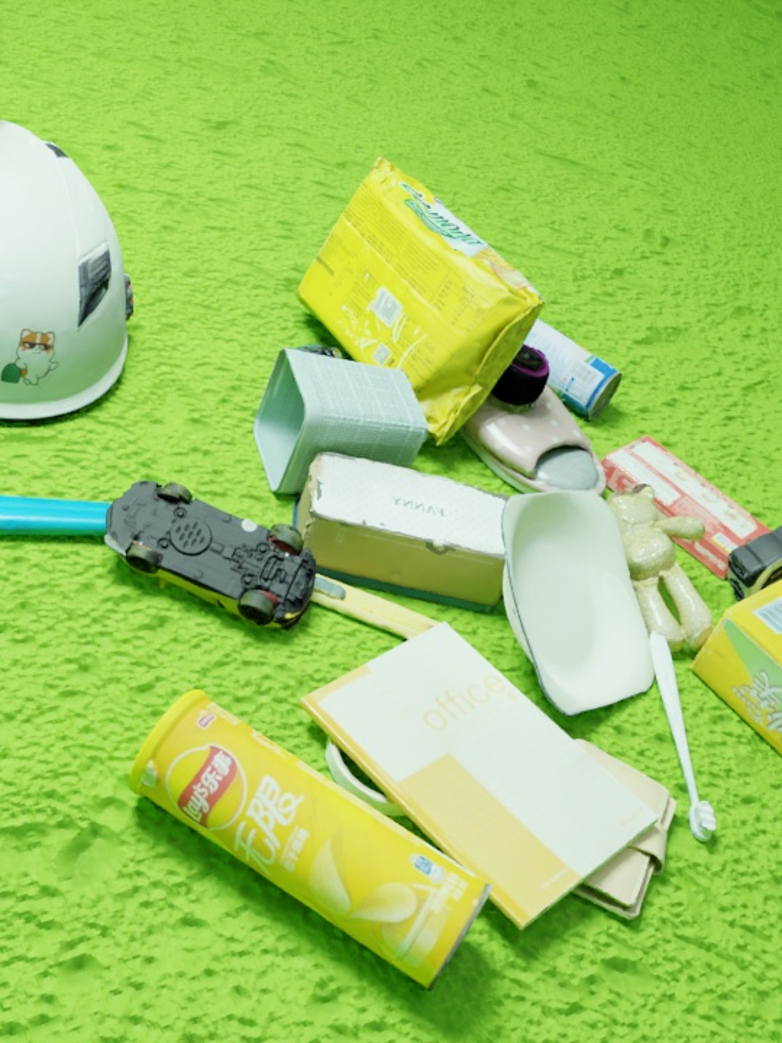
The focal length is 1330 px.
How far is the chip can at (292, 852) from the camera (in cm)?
77.4
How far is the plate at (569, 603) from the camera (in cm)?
98.6
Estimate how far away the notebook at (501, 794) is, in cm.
87.4
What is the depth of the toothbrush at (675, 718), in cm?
96.8
